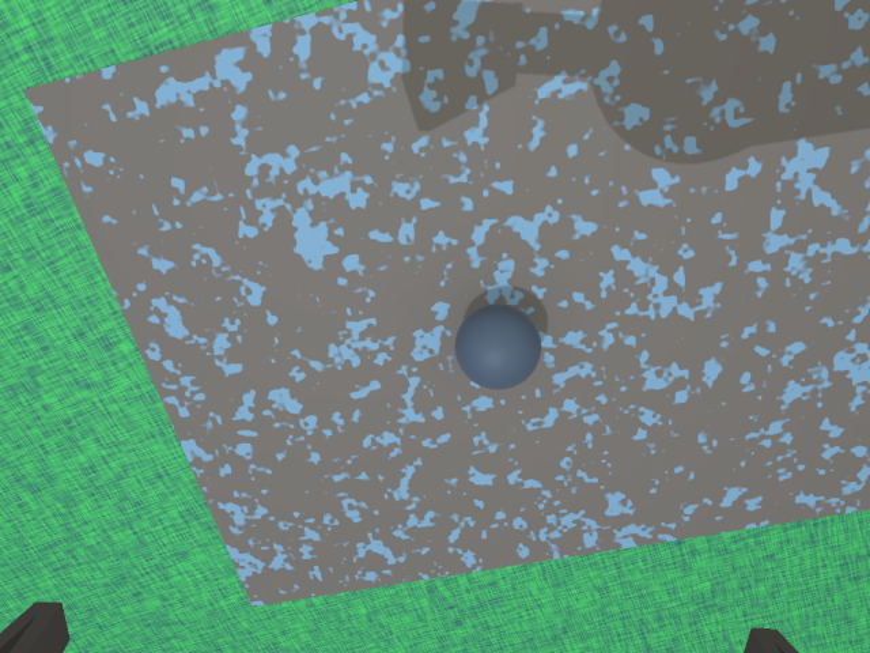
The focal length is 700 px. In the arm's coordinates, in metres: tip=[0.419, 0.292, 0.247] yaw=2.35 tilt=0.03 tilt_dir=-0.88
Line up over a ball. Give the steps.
Ball: at (498, 346)
Spot straight below the gripper: (444, 225)
Offset right in the image ≈ 0.026 m
Offset up in the image ≈ -0.042 m
Image right, in the arm's axes = (cos(yaw), sin(yaw)) = (cos(2.35), sin(2.35)) = (-0.703, 0.711)
Image up, in the arm's axes = (-sin(yaw), cos(yaw)) = (-0.711, -0.703)
Move = offset right * image right + offset up * image up = 0.026 * (-0.703, 0.711) + (-0.042) * (-0.711, -0.703) = (0.012, 0.048) m
Target = tip + move = (0.419, 0.292) + (0.012, 0.048) = (0.431, 0.340) m
Length of the move = sqrt(0.012^2 + 0.048^2) = 0.049 m
Lined up already (within 0.02 m)? 0.049 >= 0.02, so no
